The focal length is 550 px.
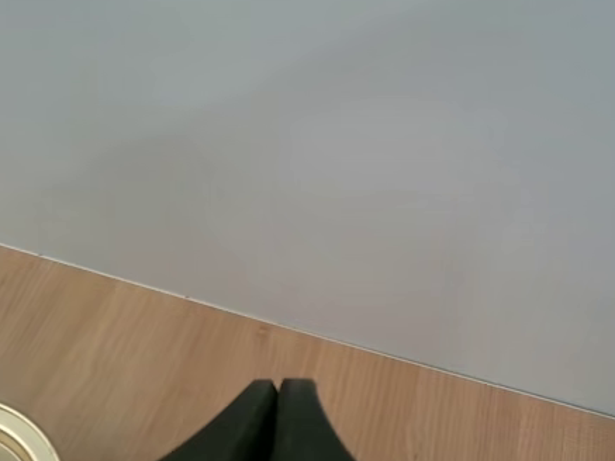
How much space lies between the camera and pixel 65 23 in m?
0.28

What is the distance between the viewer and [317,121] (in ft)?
0.90

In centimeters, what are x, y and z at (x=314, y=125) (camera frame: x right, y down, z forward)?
(0.4, -5.3, 27.8)

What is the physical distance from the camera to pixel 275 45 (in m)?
0.25

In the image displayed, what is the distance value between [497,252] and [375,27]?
0.15 m

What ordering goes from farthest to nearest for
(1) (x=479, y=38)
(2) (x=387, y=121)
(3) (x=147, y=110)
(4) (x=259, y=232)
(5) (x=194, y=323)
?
(5) (x=194, y=323), (4) (x=259, y=232), (3) (x=147, y=110), (2) (x=387, y=121), (1) (x=479, y=38)

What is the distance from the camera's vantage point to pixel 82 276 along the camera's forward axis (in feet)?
1.59

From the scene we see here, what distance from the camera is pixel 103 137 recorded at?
0.34 m

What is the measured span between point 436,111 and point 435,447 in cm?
26.0

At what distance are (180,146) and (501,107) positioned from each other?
0.592 ft

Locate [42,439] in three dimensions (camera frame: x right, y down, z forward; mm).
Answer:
(-152, 121, 318)

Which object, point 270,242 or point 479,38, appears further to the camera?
point 270,242

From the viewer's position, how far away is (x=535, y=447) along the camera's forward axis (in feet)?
1.27

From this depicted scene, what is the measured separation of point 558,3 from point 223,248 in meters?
0.27

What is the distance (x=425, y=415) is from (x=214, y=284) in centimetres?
19.4

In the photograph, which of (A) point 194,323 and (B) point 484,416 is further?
(A) point 194,323

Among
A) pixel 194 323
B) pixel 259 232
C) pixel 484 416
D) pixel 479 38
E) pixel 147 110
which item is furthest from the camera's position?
pixel 194 323

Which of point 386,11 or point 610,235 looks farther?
point 610,235

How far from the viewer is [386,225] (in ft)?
1.04

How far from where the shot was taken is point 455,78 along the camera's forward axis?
0.23 metres

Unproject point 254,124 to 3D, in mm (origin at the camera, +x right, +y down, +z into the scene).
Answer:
(-28, -55, 290)

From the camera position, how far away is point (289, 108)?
0.27m

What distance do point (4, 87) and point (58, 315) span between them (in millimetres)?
202
